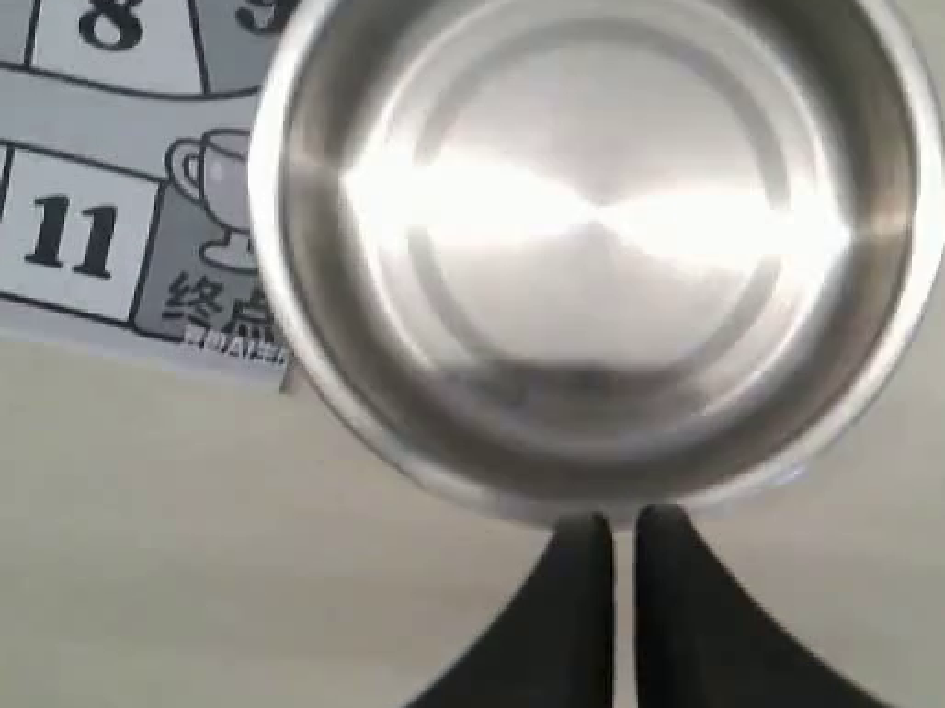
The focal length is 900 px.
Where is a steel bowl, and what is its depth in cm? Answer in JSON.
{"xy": [598, 221], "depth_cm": 27.6}
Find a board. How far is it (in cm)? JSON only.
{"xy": [133, 59], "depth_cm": 27.2}
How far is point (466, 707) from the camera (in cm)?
7.1
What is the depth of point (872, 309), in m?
0.24
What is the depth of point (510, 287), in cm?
27.6
